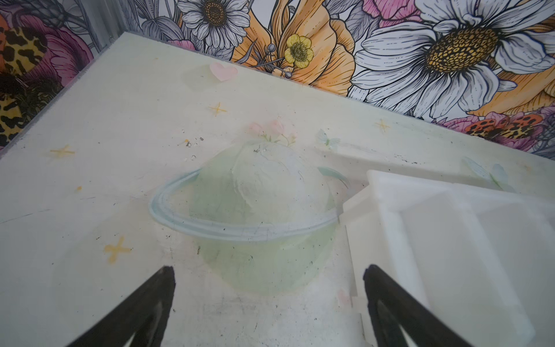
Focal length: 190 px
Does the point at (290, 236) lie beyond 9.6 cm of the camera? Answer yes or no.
Yes
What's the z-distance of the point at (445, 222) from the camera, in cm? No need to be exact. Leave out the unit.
24
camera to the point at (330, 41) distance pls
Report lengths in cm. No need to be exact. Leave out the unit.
37
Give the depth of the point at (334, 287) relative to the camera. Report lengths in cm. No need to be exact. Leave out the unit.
22
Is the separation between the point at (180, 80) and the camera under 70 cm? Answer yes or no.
Yes
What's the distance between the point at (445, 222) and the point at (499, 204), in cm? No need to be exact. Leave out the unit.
10
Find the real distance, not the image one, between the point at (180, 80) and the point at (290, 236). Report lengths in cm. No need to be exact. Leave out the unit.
29
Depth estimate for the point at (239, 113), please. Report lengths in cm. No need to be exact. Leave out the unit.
32
